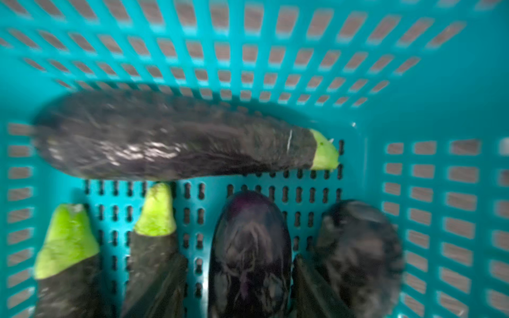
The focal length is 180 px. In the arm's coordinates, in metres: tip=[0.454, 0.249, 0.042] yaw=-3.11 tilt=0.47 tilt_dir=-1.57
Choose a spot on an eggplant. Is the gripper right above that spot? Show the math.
Eggplant: at (249, 255)
Where the gripper would land: (246, 262)
Offset right in the image ≈ 0.001 m
Offset up in the image ≈ 0.013 m
Image right, in the arm's axes = (cos(yaw), sin(yaw)) = (cos(-3.11), sin(-3.11)) = (-1.000, -0.032)
Image up, in the arm's axes = (-sin(yaw), cos(yaw)) = (0.032, -1.000)
Move = offset right * image right + offset up * image up = 0.001 * (-1.000, -0.032) + 0.013 * (0.032, -1.000) = (-0.001, -0.013) m
New position = tip + move = (0.454, 0.249) + (-0.001, -0.013) = (0.453, 0.236) m
Distance to move = sqrt((-0.001)^2 + (-0.013)^2) = 0.013 m
Lined up (within 0.02 m)? 0.013 < 0.02, so yes
